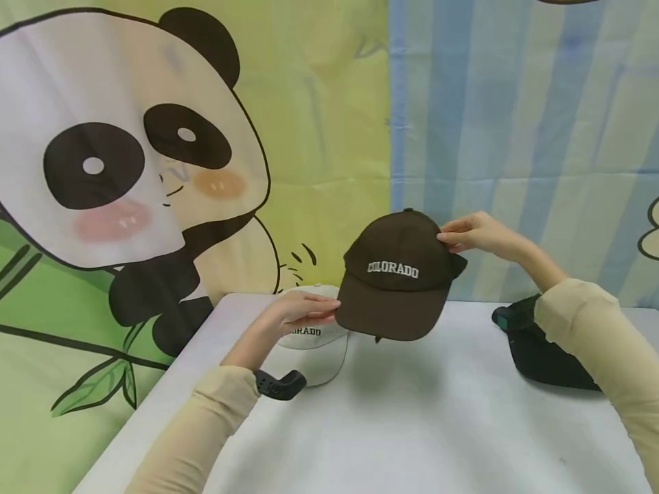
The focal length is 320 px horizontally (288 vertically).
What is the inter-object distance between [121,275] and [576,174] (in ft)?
2.689

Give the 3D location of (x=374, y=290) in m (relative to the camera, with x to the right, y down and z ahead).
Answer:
(0.064, 0.068, 0.447)

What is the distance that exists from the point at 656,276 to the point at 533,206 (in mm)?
323

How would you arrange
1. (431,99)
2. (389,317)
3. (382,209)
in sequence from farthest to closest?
1. (382,209)
2. (431,99)
3. (389,317)

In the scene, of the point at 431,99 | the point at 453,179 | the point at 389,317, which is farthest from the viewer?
the point at 453,179

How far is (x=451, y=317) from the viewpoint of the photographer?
643 millimetres

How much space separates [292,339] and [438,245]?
33.0cm

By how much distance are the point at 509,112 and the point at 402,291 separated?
36.1 centimetres

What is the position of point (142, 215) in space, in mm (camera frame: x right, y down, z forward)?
(-311, -58, 595)

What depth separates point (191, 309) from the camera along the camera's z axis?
727 mm

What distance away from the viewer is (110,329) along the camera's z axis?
590mm

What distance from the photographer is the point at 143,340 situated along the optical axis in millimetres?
642

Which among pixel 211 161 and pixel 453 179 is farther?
pixel 211 161

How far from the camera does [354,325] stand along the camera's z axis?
0.435 meters

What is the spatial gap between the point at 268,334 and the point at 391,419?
26.0 cm

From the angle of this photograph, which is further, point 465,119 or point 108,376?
point 108,376

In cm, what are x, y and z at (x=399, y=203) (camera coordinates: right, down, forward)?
(13.4, -9.2, 60.2)

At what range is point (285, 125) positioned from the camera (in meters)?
0.563

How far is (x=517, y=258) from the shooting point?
14.55 inches

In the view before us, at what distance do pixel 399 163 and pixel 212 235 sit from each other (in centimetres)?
44.0

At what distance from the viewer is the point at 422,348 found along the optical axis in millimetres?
592

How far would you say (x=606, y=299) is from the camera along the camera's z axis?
0.917 ft
